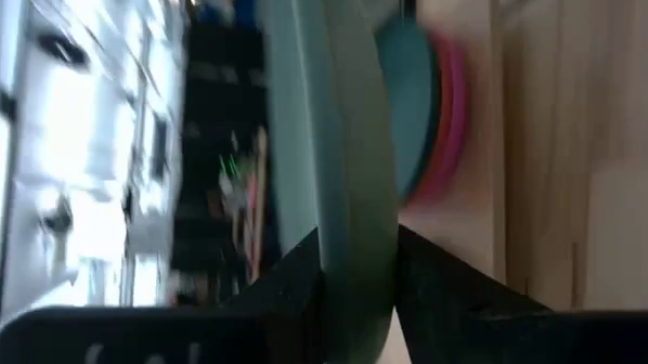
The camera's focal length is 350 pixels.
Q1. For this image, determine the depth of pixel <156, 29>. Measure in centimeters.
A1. 267.8

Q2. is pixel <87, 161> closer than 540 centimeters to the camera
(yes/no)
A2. yes

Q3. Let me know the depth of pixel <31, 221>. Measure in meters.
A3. 2.536

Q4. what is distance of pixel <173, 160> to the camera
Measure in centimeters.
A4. 279.8

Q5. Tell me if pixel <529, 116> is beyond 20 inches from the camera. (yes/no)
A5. no

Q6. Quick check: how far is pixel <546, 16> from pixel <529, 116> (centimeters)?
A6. 8.1

